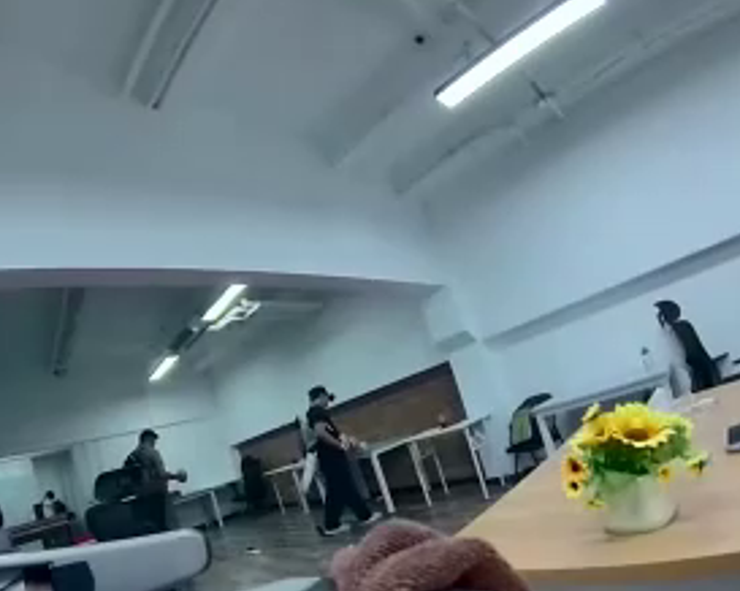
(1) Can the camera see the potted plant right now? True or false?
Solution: true
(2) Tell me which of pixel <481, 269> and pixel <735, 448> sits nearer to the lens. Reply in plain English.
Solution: Looks like pixel <735, 448>.
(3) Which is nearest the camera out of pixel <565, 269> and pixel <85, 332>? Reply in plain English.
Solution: Closer: pixel <565, 269>
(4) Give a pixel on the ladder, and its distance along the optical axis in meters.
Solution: I can't see the ladder here.
